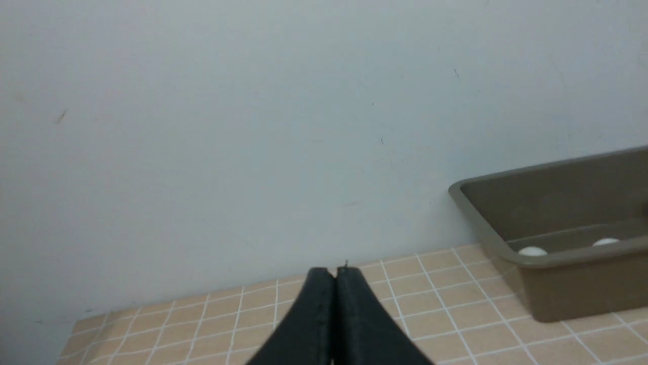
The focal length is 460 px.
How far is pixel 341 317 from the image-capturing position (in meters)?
0.09

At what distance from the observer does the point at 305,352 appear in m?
0.08

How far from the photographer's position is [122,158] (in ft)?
1.84

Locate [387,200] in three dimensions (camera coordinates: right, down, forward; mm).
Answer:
(80, 16, 598)

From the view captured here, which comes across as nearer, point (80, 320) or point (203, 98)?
point (203, 98)

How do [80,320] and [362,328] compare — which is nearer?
[362,328]

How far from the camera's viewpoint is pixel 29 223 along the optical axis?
0.58 meters

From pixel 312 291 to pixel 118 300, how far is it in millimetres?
611

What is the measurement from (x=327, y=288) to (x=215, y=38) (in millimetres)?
479

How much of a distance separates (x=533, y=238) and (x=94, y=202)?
1.834 feet

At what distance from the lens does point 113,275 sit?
0.61 m

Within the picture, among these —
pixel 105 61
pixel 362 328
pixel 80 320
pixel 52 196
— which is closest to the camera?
pixel 362 328

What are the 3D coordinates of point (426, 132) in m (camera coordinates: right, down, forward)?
(0.124, -0.070, 0.570)

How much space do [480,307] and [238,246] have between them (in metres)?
0.31

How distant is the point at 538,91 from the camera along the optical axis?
55.9 cm

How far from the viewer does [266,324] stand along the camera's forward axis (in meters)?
0.53

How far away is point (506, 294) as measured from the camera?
1.658 ft

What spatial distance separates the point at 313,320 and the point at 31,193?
1.984ft

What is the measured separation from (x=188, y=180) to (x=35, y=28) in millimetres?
235

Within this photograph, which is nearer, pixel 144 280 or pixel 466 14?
pixel 466 14

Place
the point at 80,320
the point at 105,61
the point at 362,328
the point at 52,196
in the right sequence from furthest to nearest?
the point at 80,320 > the point at 52,196 > the point at 105,61 > the point at 362,328

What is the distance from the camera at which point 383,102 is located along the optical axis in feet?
1.82

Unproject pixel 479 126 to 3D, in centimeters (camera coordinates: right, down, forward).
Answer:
(19.1, -7.7, 57.1)
